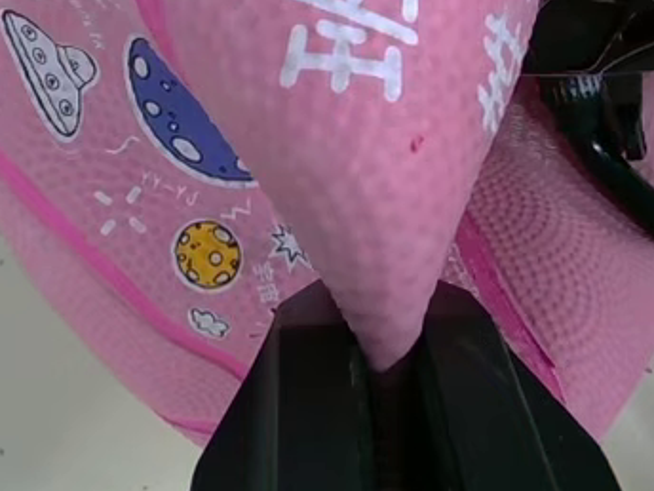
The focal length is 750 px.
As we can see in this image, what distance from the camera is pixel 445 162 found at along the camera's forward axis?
0.067 m

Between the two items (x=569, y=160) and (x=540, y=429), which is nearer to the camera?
(x=540, y=429)

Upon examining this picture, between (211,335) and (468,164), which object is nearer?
(468,164)

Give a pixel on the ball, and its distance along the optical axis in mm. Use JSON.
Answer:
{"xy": [333, 52], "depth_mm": 62}

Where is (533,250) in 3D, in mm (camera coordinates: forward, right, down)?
(124, 34, 1)

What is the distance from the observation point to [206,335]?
0.132 meters

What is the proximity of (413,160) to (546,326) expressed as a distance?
0.066 m

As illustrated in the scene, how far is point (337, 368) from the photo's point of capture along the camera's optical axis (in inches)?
2.74

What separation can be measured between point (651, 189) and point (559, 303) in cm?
3.7

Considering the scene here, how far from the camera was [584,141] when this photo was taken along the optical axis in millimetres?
142

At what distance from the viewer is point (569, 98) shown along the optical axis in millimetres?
141

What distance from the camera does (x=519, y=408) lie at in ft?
0.219

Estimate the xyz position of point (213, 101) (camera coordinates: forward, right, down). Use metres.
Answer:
(0.067, -0.010, -0.013)

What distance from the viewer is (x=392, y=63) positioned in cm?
6.3

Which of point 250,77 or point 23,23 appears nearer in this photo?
point 250,77

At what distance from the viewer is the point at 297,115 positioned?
0.063m

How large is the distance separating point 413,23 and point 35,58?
0.083m
